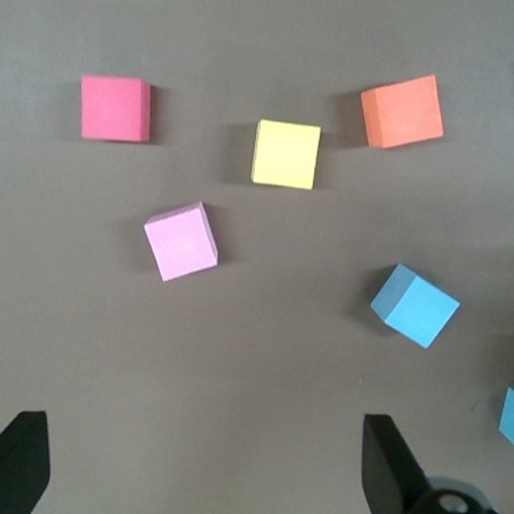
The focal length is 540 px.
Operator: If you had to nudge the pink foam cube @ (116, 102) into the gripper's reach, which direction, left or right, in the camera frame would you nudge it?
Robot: Right
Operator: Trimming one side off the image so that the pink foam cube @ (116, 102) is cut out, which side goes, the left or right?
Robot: Left
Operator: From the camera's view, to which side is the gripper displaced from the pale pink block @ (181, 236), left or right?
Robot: Right
